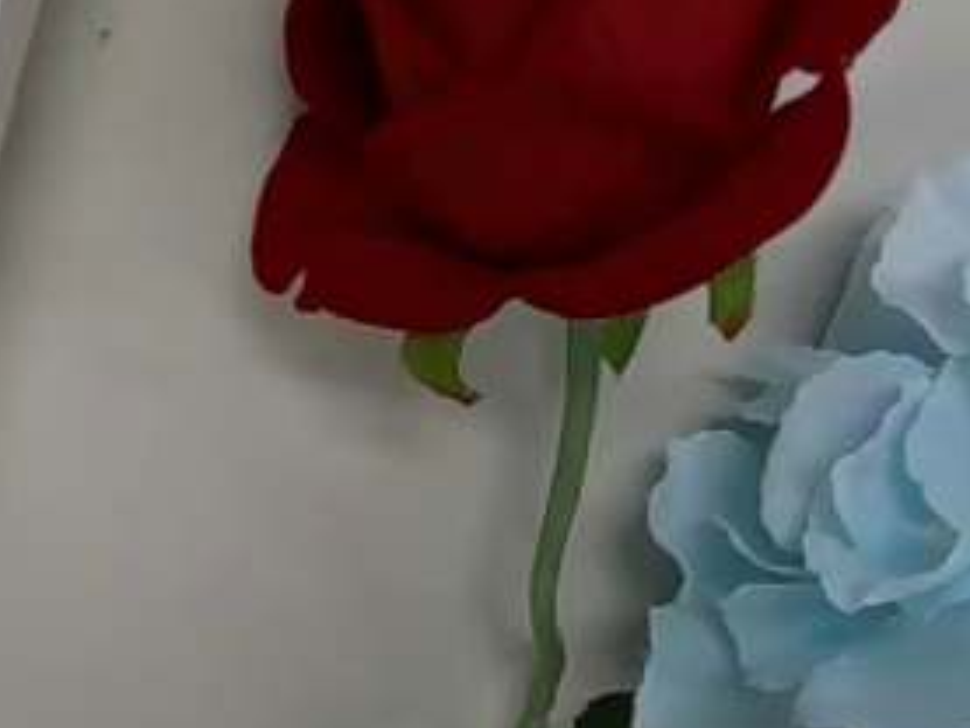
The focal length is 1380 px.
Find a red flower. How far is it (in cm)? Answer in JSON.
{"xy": [576, 43], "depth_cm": 16.6}
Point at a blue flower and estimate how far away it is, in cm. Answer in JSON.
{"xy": [880, 547], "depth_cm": 20.9}
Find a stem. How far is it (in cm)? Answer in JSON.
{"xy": [583, 362], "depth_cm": 24.3}
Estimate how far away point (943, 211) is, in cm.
22.6
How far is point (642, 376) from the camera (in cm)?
25.0
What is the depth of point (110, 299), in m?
0.223
